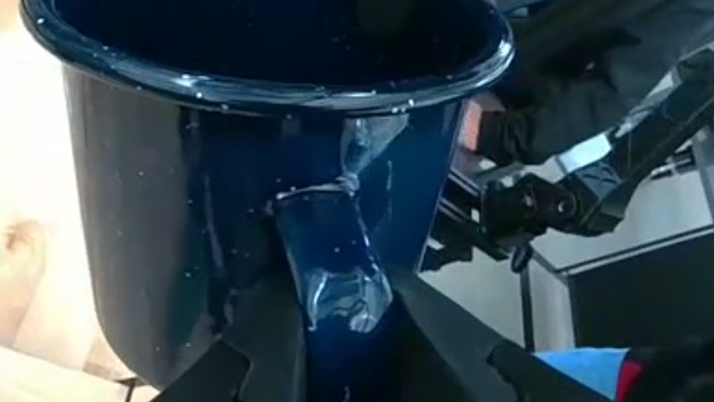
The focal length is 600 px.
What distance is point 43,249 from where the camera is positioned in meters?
0.38

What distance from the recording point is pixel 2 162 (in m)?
0.38

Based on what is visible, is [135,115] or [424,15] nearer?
[135,115]

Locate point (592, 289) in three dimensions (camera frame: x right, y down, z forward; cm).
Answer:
(100.9, 38.3, 272.5)

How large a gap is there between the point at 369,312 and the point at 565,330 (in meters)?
2.84

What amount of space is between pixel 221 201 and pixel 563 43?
0.45 metres

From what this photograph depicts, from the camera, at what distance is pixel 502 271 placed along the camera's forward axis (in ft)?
8.32

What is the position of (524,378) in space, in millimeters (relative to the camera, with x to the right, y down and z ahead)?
(18, 19, 68)

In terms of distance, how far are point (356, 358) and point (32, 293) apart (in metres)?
0.34

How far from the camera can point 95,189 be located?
114 millimetres

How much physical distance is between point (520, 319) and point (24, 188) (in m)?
2.35

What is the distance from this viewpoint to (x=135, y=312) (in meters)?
0.13

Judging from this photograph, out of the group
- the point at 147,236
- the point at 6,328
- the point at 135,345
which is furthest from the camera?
the point at 6,328

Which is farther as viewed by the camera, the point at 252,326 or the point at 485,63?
the point at 485,63

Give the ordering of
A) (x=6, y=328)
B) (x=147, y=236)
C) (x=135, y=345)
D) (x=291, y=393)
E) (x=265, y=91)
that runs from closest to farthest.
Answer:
(x=291, y=393)
(x=265, y=91)
(x=147, y=236)
(x=135, y=345)
(x=6, y=328)

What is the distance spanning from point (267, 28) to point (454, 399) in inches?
5.16

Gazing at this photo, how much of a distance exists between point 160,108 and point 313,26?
3.31 inches

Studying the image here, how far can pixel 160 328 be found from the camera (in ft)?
0.41

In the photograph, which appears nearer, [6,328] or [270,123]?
[270,123]

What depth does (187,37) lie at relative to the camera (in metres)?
0.17

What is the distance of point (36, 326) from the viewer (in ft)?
1.18

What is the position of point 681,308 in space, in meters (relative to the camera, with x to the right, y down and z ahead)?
(1.227, 0.408, 2.435)

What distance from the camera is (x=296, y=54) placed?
172 millimetres
